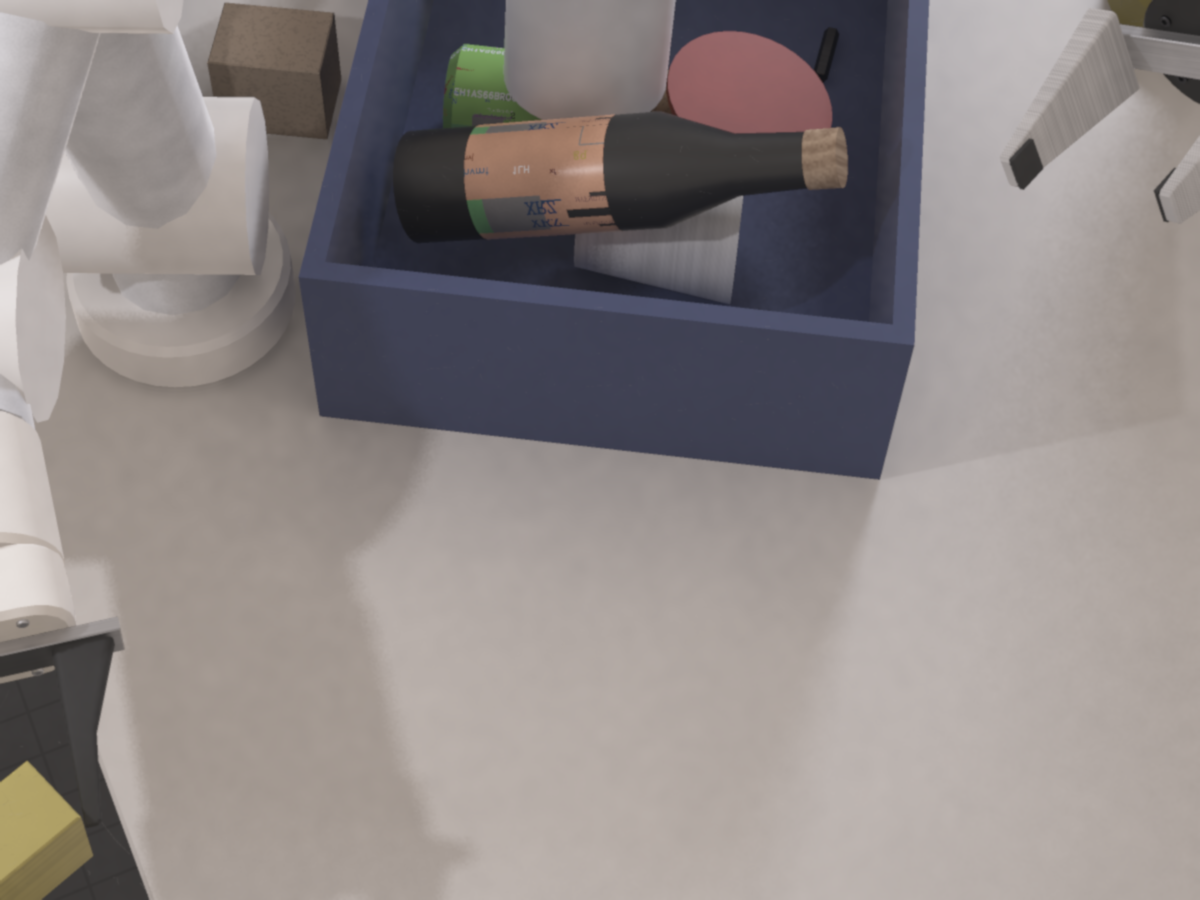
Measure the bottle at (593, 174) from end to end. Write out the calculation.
Real span ≈ 23.5 cm
Opposite edges: (393, 187), (846, 158)
Span in pixels = sqrt((846 - 393)^2 + (187 - 158)^2) = 454 px
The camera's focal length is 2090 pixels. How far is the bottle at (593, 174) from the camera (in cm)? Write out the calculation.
Distance = focal length * real span / span in pixels = 2090 * 23.5 / 454 = 108.2 cm
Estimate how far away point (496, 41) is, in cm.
126.9
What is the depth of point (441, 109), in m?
1.237
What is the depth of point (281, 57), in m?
1.184
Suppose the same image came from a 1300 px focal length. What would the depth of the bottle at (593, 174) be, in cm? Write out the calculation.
Distance = focal length * real span / span in pixels = 1300 * 23.5 / 454 = 67.3 cm
